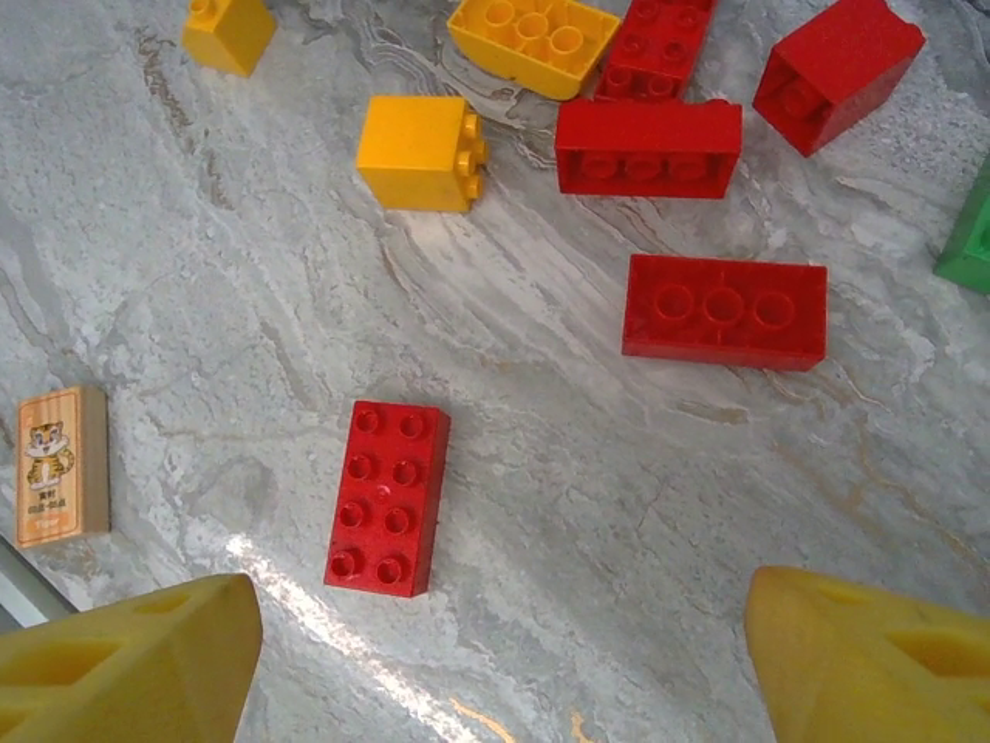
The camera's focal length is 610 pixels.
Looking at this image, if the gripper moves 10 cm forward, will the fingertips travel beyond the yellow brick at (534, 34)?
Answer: No.
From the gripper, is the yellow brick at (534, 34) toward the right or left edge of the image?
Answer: right
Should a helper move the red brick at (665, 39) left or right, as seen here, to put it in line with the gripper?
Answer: left
